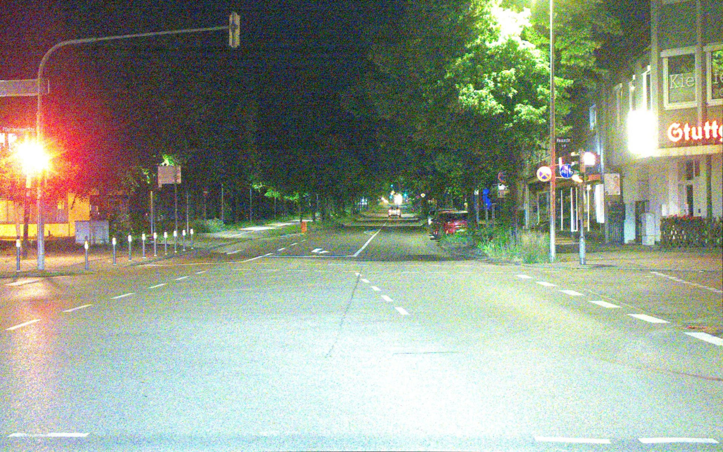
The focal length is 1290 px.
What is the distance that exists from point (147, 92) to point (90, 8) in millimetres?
4414

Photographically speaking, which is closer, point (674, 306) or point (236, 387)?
point (236, 387)

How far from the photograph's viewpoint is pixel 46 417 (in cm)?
933

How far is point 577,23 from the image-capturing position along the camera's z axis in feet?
131

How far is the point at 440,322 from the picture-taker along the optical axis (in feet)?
57.9

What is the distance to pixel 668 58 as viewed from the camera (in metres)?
40.4

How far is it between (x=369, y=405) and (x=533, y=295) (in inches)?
536

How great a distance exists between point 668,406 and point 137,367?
199 inches

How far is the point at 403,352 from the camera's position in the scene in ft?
45.0

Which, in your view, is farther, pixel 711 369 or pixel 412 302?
pixel 412 302

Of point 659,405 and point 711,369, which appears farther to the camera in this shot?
point 711,369

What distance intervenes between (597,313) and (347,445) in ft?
38.4

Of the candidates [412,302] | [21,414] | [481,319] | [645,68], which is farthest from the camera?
[645,68]

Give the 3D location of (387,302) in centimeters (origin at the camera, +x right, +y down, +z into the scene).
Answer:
(47, 135, 2170)

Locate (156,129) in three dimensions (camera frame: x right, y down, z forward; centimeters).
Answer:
(-939, -425, 5977)

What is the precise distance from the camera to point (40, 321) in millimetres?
17224

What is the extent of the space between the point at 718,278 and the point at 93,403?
20597mm

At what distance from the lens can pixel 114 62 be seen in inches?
2385

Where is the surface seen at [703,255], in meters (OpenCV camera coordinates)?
(9.93, 0.99, 37.21)

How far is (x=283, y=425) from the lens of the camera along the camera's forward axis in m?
9.04

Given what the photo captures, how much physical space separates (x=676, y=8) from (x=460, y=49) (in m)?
6.93

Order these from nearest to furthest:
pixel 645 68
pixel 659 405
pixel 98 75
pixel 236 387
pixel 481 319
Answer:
pixel 659 405 < pixel 236 387 < pixel 481 319 < pixel 645 68 < pixel 98 75

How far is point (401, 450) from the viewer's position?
8.06 metres
